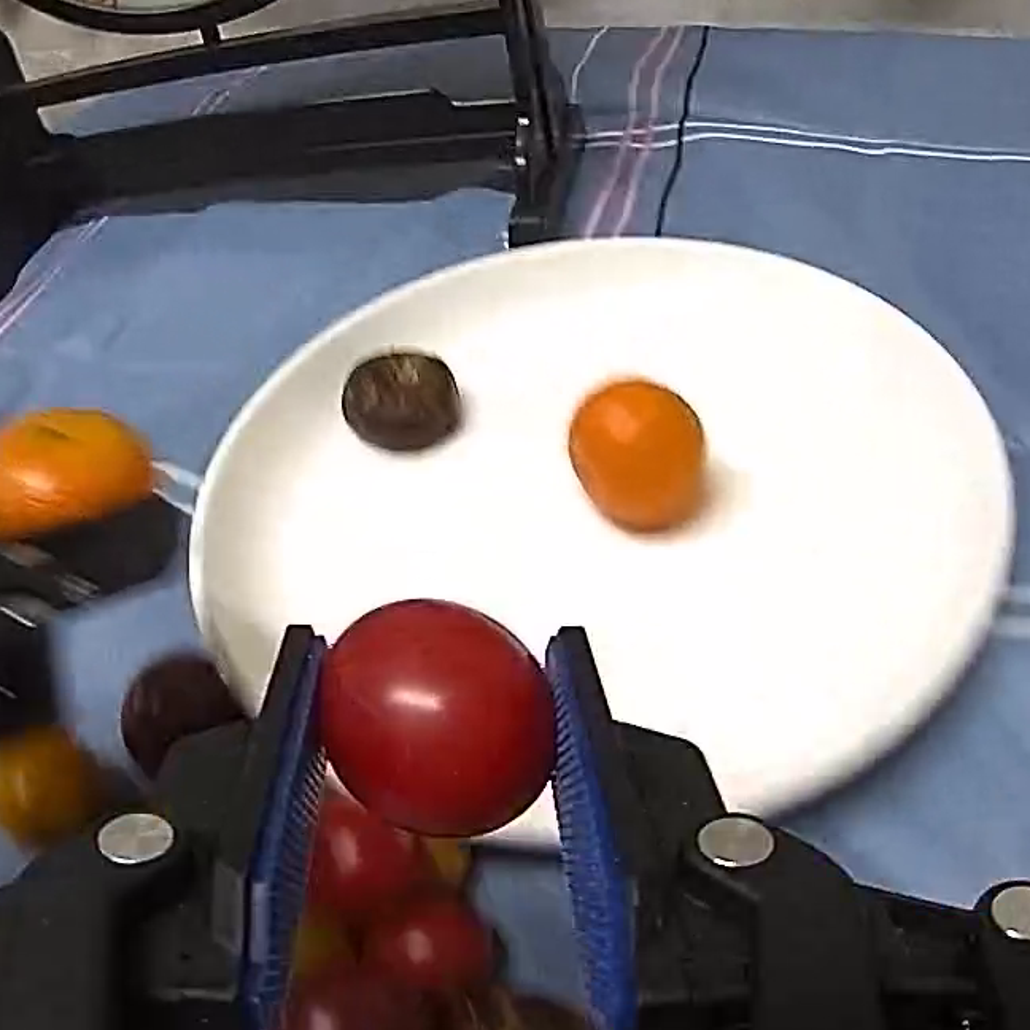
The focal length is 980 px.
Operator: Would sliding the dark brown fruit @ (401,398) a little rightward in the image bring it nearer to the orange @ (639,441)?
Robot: yes
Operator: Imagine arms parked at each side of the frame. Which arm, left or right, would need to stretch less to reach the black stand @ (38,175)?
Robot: left
